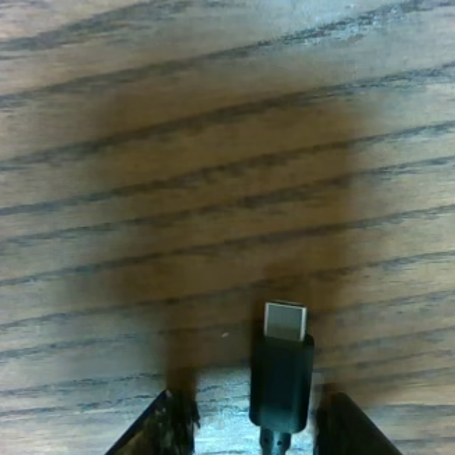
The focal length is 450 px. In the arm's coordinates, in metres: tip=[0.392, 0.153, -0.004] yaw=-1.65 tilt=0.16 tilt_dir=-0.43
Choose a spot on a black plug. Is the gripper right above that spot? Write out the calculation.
Black plug: pixel (285, 345)
Spot straight below the gripper: (263, 414)
Offset right in the image: about 0.004 m
Offset up in the image: about 0.017 m
Image right, in the arm's axes = (cos(yaw), sin(yaw)) = (cos(-1.65), sin(-1.65)) = (-0.079, -0.997)
Image up, in the arm's axes = (-sin(yaw), cos(yaw)) = (0.997, -0.079)
Move = offset right * image right + offset up * image up = 0.004 * (-0.079, -0.997) + 0.017 * (0.997, -0.079) = (0.017, -0.005) m
Goal = tip + move = (0.392, 0.153) + (0.017, -0.005) = (0.409, 0.148) m
Distance to move = sqrt(0.017^2 + (-0.005)^2) = 0.018 m
Lined up (within 0.02 m)? 0.018 < 0.02, so yes
